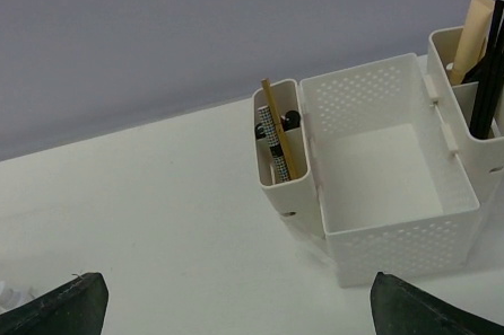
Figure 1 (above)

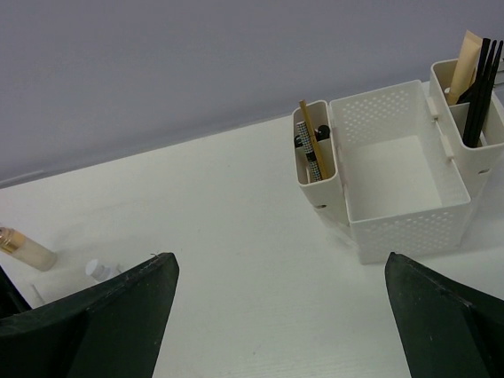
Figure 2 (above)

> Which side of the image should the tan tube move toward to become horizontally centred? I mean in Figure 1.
left
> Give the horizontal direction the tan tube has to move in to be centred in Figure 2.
left
